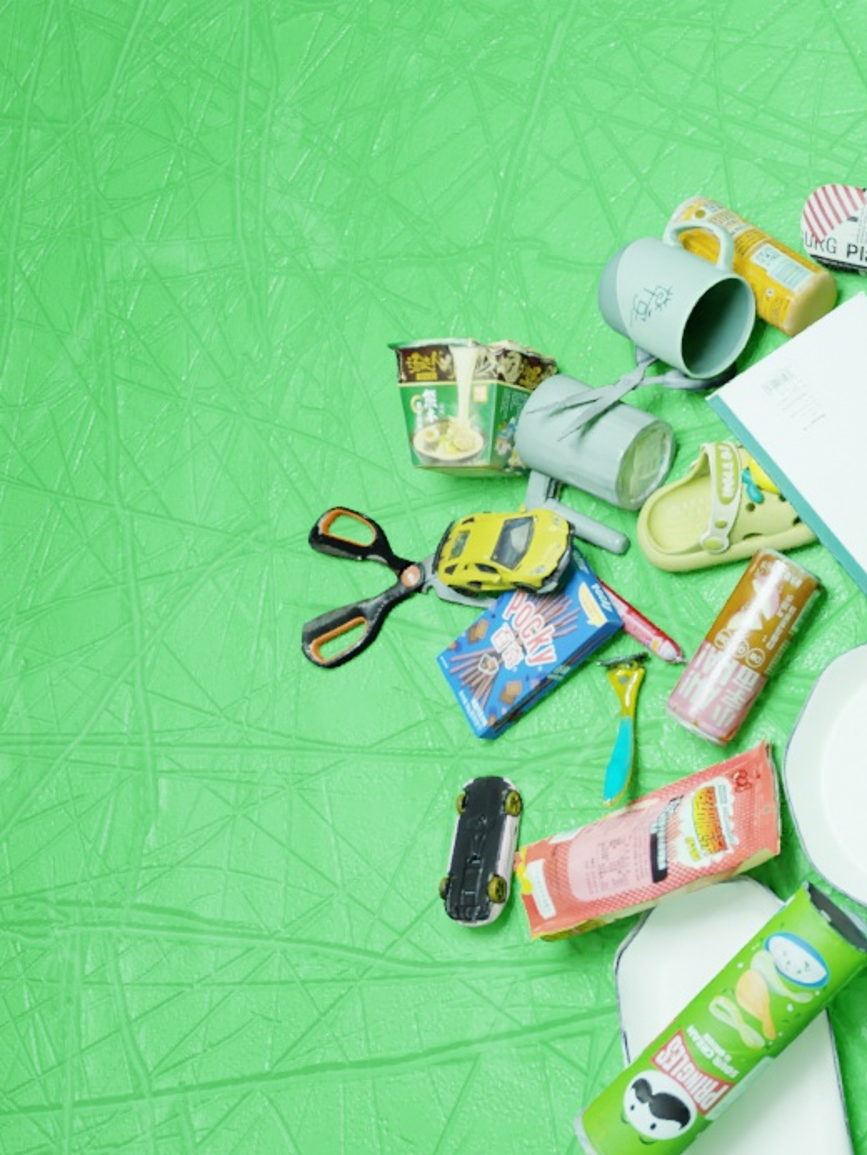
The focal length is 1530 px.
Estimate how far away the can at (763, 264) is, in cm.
122.0
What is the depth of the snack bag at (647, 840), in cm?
112.8
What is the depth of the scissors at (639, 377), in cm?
121.6
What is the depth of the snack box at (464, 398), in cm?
128.6
